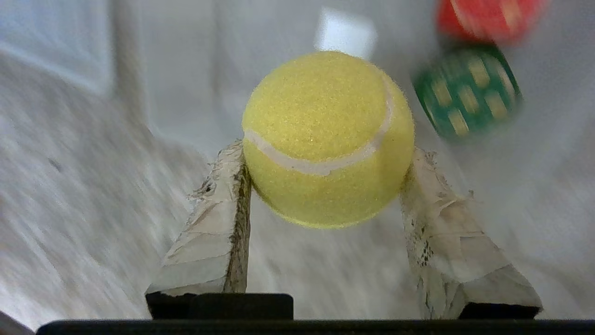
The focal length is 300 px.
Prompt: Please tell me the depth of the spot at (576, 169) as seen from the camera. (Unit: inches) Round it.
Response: 9 inches

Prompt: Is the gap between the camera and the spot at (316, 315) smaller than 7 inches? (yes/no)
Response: no

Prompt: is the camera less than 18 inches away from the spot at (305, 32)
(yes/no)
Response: yes

